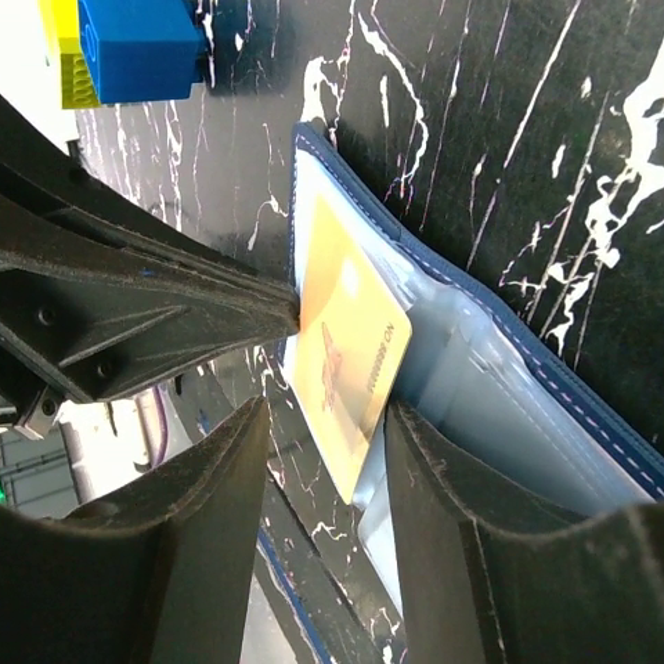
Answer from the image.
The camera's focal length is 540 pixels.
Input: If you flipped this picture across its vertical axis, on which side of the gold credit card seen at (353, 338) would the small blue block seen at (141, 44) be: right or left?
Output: right
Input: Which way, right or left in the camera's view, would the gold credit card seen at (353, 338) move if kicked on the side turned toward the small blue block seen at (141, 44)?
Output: right
